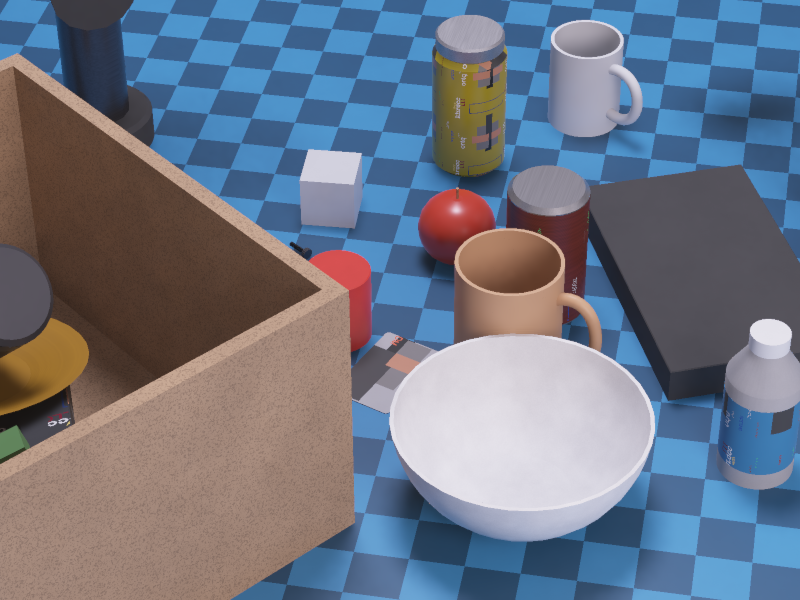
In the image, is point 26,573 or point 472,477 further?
point 472,477

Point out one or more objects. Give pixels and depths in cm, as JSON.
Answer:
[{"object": "card", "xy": [385, 370], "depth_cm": 181.5}, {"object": "box", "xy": [694, 270], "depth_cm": 186.6}]

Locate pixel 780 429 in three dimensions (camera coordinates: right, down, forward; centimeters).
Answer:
(28.0, 9.5, 167.2)

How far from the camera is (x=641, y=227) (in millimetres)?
1912

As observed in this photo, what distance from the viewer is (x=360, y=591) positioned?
64.08 inches

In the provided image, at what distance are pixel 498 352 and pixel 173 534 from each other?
1.058ft

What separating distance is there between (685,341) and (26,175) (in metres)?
0.544

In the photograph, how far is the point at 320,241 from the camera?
76.76 inches

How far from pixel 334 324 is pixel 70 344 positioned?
0.771 feet

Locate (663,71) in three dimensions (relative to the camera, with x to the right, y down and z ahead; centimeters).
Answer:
(25.0, -21.7, 215.3)

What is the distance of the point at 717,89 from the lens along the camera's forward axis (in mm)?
2129

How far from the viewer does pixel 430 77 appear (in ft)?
7.046

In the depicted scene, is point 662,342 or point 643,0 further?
point 643,0

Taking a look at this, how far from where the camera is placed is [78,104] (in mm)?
1722

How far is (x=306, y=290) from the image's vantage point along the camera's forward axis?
61.50 inches

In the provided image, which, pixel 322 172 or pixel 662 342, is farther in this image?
pixel 322 172

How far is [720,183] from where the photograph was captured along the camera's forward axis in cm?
196.0

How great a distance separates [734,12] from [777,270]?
0.452m
